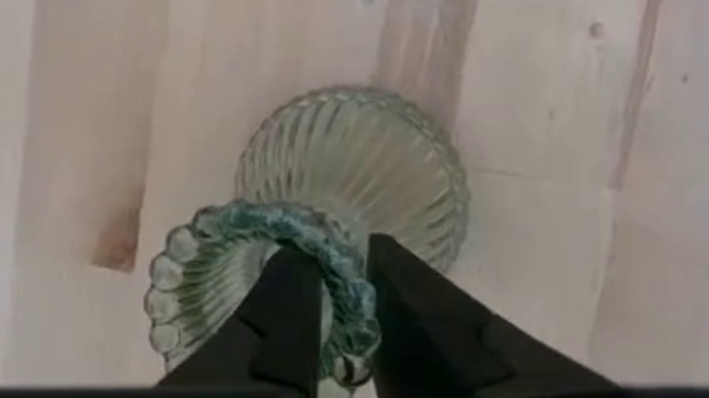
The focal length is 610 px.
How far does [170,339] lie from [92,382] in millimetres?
130

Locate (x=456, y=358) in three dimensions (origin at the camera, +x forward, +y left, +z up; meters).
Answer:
(0.067, -0.011, -0.017)

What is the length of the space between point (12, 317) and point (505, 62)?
7.32 inches

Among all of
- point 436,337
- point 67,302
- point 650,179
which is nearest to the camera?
point 436,337

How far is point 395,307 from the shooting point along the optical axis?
0.270 ft

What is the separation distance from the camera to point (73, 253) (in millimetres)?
200

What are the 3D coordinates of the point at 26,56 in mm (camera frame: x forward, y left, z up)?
(193, 112, 49)

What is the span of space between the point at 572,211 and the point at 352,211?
0.062 meters

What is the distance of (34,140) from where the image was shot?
19.7 centimetres

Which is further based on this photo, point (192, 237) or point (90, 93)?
point (90, 93)

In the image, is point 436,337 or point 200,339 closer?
point 436,337

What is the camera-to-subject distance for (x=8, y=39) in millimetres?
193

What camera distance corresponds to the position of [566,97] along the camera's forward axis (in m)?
0.175

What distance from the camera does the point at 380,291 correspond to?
0.090m

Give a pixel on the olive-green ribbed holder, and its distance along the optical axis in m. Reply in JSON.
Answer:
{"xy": [354, 175], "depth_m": 0.173}

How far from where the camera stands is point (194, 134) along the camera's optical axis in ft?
0.621

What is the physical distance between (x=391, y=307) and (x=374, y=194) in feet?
0.298

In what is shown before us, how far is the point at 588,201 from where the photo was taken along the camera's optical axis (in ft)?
0.584
